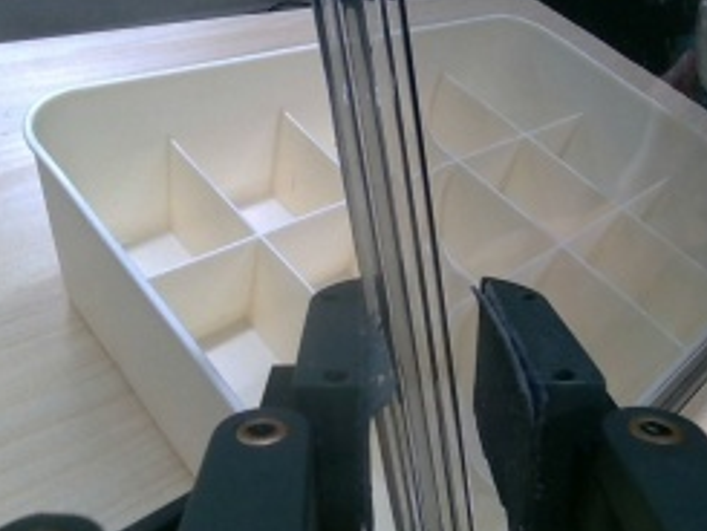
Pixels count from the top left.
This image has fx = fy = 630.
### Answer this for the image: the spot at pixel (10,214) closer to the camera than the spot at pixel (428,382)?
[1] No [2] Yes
1

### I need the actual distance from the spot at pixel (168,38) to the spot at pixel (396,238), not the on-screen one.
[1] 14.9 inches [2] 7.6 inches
1

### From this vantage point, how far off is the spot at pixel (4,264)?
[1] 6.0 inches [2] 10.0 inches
2

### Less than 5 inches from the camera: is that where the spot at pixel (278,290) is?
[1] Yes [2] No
2

